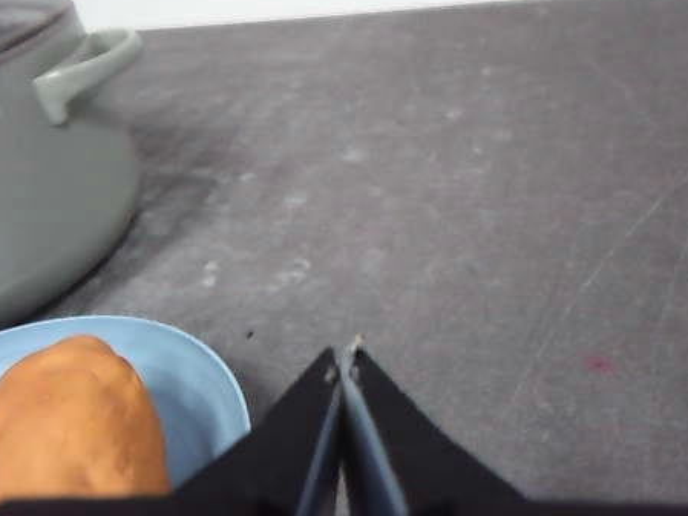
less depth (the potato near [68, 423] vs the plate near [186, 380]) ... potato
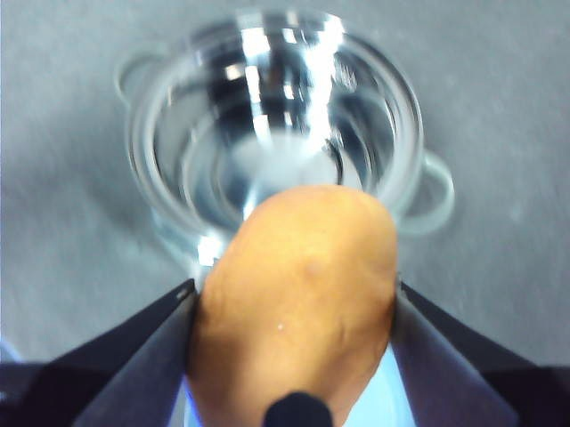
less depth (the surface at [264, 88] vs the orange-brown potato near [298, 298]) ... orange-brown potato near [298, 298]
